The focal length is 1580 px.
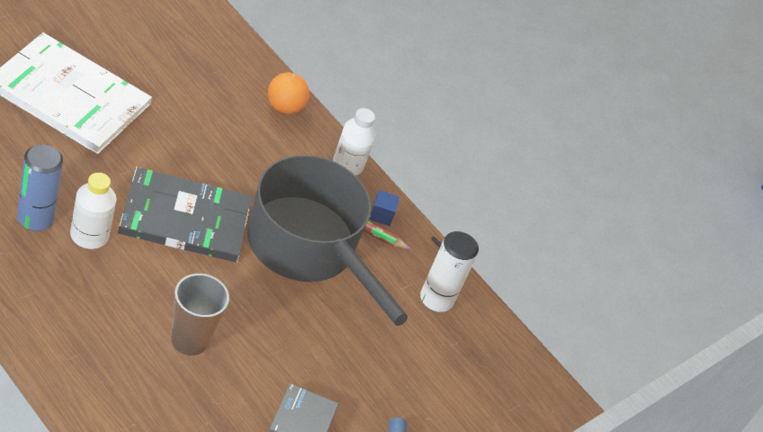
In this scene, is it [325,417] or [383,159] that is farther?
[383,159]

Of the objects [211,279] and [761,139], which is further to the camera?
[761,139]

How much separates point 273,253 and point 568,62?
2052 mm

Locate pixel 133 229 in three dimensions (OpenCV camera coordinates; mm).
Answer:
(-360, 19, 2290)

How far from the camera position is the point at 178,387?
215.1 centimetres

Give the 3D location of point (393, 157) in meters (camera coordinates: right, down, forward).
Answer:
(0.029, -0.142, 3.792)

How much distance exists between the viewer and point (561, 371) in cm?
234.1

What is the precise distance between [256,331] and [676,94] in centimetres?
225.0

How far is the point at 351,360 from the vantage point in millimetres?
2255

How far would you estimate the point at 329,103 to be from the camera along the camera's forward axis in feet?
12.656

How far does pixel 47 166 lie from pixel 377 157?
1.670 meters

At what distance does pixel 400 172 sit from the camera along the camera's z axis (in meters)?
3.764

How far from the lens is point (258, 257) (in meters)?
2.332

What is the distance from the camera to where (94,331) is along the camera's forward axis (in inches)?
85.66

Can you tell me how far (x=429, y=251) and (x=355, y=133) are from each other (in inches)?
8.45

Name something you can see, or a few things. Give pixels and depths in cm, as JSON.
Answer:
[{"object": "bottle", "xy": [356, 141], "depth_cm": 243.6}, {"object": "pot", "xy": [314, 214], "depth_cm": 241.5}]

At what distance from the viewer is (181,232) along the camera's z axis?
2308mm

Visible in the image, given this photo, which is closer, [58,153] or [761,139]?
[58,153]
